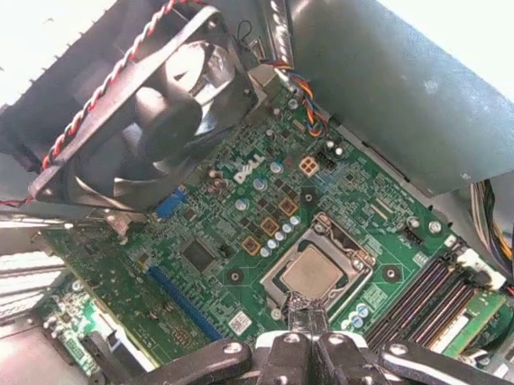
In a Ken Burns effect going from the cpu to the black case fan, does the view drift right or left?
left
Sweeping your eyes across this photo in one direction, from which side, left or right, should you start so that the cpu is seen before the black case fan?
right
In a camera coordinate system whose z axis points into the scene, would the cpu sit at a lower z than the black case fan?
no
